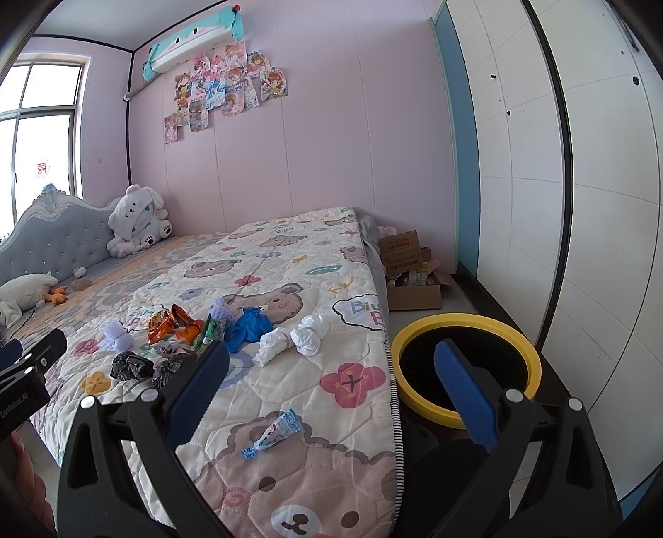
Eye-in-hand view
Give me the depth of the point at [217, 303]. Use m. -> 0.47 meters
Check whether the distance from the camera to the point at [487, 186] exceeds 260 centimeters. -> nope
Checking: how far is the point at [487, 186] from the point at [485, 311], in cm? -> 70 centimeters
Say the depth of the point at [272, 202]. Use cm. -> 185 centimeters
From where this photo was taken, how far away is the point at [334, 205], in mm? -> 1802 millimeters
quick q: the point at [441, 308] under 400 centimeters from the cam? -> yep
